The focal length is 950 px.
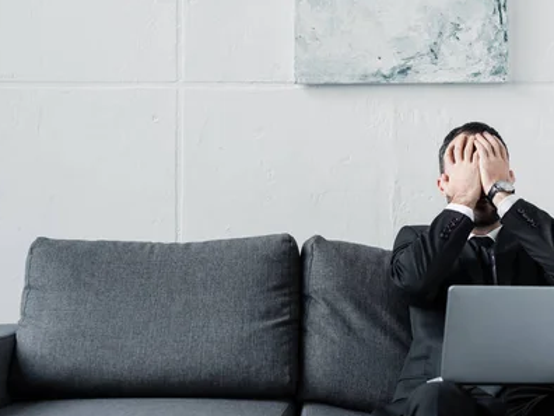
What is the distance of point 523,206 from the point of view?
99.1 inches

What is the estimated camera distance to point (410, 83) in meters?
3.25

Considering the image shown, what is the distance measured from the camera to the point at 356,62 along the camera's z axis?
326 centimetres

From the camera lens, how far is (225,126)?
10.9ft

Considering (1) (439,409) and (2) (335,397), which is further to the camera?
(2) (335,397)

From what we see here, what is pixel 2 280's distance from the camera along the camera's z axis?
3.42m

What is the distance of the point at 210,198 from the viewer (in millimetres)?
3337

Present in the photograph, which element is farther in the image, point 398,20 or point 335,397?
point 398,20

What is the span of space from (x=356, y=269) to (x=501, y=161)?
54 centimetres

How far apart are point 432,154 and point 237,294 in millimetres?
926

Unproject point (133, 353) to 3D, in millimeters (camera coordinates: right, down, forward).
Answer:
(-408, 415, 2725)

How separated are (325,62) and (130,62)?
69cm

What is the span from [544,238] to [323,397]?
2.52 ft

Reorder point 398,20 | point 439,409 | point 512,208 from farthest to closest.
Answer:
1. point 398,20
2. point 512,208
3. point 439,409

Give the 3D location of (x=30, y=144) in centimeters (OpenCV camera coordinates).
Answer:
(-87, -22, 339)

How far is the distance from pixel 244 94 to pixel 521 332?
1.55m

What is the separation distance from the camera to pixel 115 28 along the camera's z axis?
337 centimetres

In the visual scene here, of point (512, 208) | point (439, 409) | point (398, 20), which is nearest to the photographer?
point (439, 409)

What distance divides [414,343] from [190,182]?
44.3 inches

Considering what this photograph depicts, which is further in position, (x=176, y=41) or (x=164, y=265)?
(x=176, y=41)

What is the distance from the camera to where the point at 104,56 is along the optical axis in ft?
11.1

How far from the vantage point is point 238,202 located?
3332 millimetres

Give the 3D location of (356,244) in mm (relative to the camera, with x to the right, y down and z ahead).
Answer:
(243, 112, 2912)
